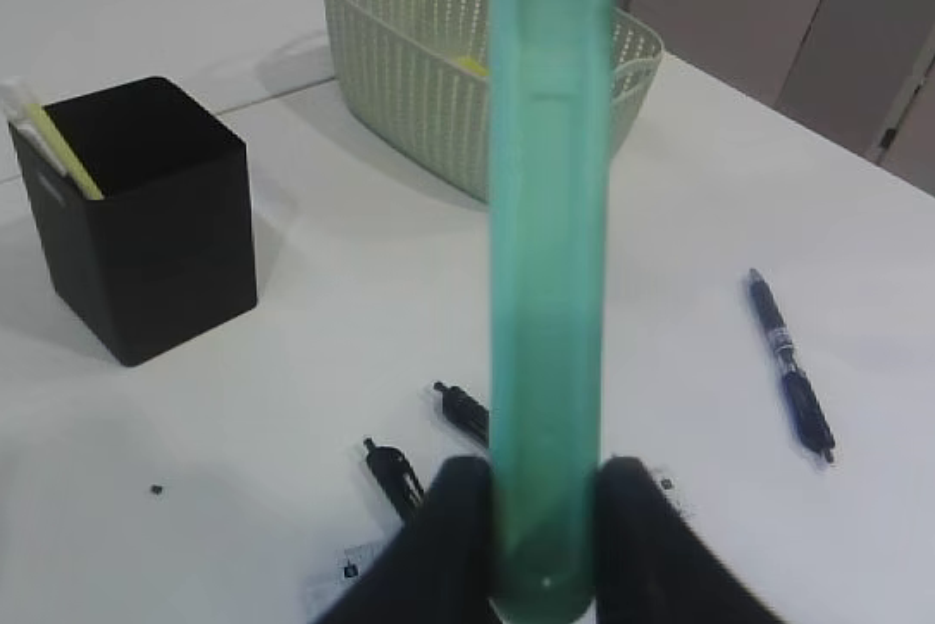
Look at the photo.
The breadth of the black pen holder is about 10.1 centimeters.
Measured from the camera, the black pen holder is 37.6 centimeters away.
